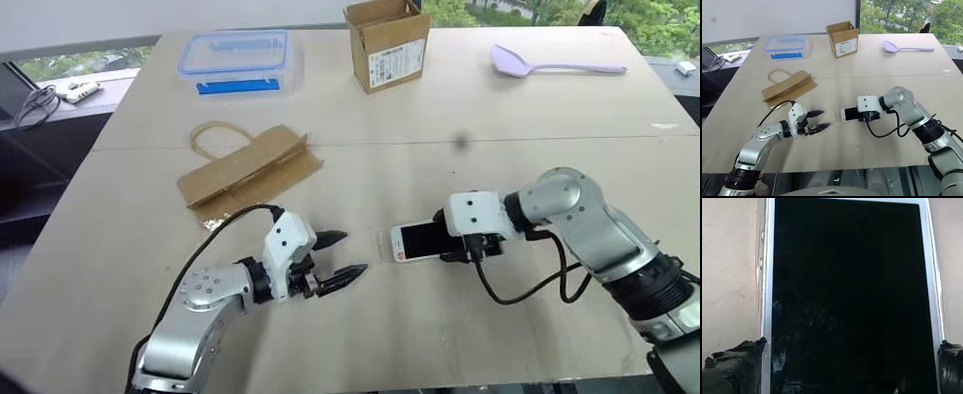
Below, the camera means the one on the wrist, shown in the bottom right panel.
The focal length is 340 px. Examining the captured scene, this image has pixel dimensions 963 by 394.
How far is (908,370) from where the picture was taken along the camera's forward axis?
0.327 ft

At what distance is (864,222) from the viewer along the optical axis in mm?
118

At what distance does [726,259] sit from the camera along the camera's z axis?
0.112 metres

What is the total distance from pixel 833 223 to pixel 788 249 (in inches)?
0.70

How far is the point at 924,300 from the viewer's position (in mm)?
111

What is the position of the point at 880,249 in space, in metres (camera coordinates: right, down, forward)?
(0.016, -0.015, 0.115)

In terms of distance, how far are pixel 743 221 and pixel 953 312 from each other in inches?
3.16

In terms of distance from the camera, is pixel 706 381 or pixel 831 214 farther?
pixel 831 214

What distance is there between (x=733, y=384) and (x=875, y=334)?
0.160 ft

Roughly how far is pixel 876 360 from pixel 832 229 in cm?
4.5

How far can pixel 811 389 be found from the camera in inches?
3.68

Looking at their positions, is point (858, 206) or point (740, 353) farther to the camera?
point (858, 206)

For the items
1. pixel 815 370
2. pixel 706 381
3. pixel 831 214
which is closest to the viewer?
pixel 706 381

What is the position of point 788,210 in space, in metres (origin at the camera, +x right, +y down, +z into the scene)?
(-0.015, -0.028, 0.114)

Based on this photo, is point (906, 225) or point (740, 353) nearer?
point (740, 353)

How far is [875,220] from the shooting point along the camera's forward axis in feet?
0.390

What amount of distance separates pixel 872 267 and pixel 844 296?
0.047 feet

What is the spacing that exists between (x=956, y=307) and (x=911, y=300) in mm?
24

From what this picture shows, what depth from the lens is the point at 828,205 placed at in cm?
11.8

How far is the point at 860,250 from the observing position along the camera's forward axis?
11.3cm

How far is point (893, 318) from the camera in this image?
0.106 metres

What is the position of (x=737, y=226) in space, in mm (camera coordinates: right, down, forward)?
(-32, -23, 116)

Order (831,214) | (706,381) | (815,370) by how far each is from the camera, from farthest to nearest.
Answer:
(831,214) → (815,370) → (706,381)
